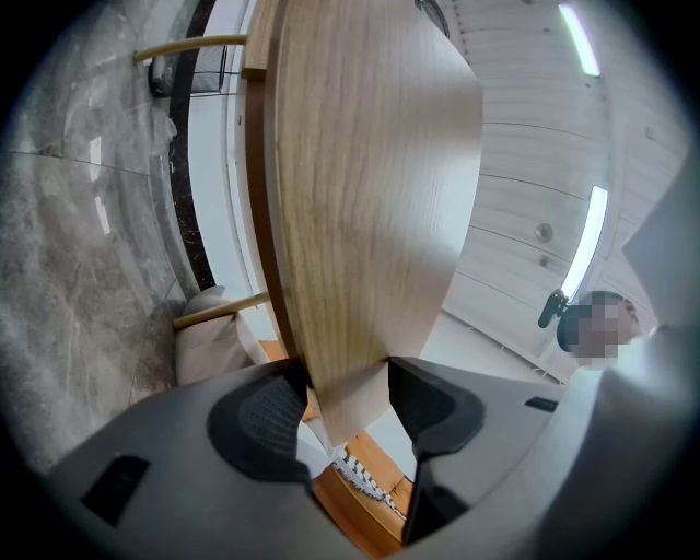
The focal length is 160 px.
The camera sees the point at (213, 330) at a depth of 39.0 cm.
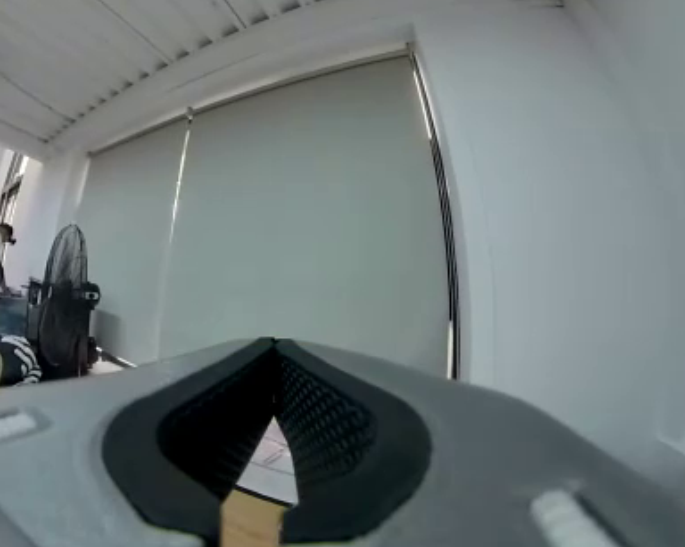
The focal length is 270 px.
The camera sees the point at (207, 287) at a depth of 142.6 cm.
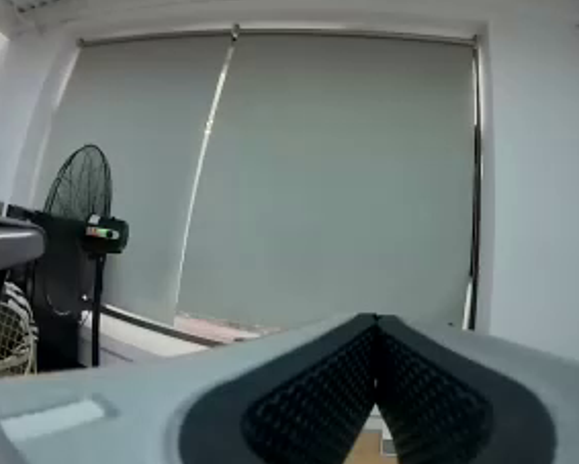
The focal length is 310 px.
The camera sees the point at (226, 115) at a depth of 184.6 cm.
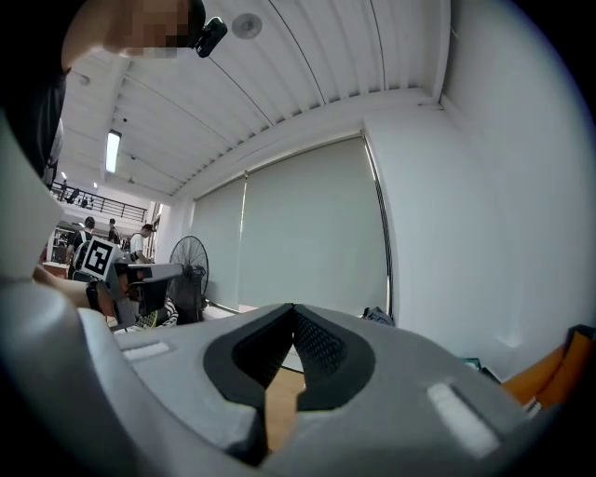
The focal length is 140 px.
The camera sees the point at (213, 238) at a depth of 197.2 cm.
